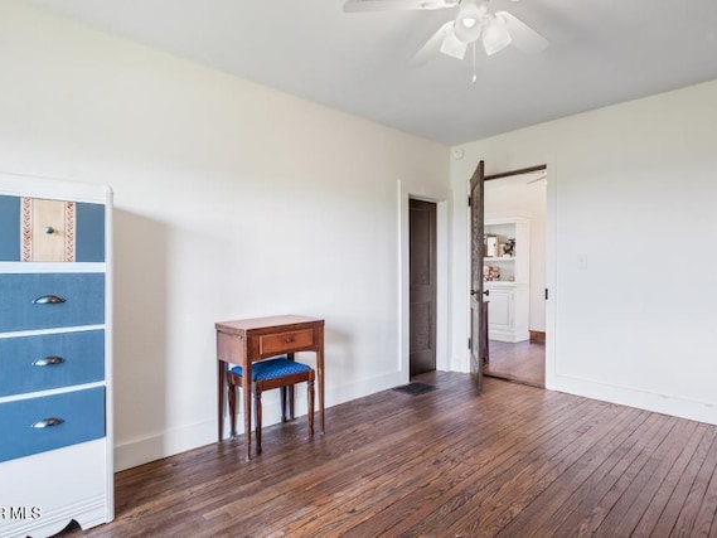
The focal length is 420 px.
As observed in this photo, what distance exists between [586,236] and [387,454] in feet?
8.50

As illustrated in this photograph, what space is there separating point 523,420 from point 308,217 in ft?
7.63

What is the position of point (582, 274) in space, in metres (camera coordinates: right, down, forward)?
(2.03, 0.05, 3.71)

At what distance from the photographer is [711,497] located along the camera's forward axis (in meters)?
2.10

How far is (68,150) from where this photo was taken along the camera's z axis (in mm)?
2377

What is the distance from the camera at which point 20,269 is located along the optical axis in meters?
1.82

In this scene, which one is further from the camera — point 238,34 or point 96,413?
point 238,34

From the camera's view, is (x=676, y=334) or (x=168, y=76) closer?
(x=168, y=76)

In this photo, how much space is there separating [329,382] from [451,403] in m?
1.07

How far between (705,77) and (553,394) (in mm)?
2769

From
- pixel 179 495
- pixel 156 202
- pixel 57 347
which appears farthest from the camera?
pixel 156 202

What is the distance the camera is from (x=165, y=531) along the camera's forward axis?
1930 millimetres

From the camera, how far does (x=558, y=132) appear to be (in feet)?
12.7

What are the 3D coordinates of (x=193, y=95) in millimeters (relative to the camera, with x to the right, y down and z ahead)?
(-1084, -1147, 2819)

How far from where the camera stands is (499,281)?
22.8 ft

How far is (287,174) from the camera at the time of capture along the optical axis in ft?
10.9

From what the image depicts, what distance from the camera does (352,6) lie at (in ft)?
5.76

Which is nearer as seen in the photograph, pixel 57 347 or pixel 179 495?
pixel 57 347

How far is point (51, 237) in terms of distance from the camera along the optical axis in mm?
1871

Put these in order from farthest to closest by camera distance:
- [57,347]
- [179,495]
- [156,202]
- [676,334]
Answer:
1. [676,334]
2. [156,202]
3. [179,495]
4. [57,347]

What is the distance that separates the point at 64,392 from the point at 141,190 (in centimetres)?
125

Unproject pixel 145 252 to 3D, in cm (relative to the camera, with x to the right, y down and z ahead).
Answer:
(-131, -10, 264)

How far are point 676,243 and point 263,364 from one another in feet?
10.7
